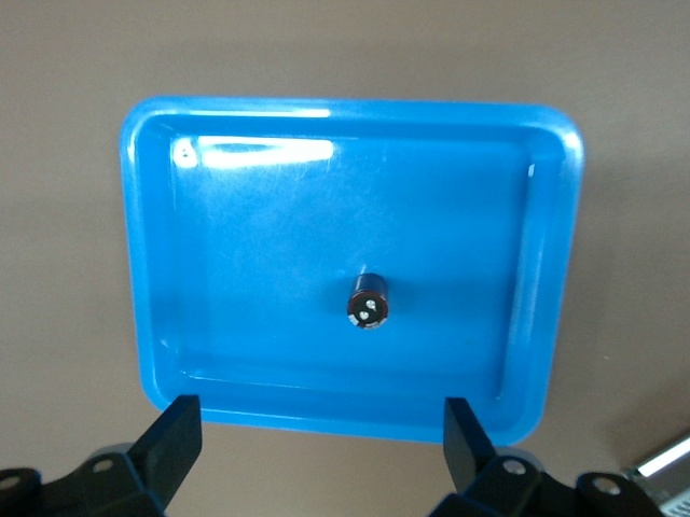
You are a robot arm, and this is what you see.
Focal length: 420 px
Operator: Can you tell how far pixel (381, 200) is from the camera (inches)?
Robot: around 13 inches
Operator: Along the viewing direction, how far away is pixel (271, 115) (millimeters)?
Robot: around 297 millimeters
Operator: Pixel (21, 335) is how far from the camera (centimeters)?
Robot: around 39 centimeters
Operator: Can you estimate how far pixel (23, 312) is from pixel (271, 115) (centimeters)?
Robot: around 30 centimeters
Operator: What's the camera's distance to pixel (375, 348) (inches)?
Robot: around 14 inches
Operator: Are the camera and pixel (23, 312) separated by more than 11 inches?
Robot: yes
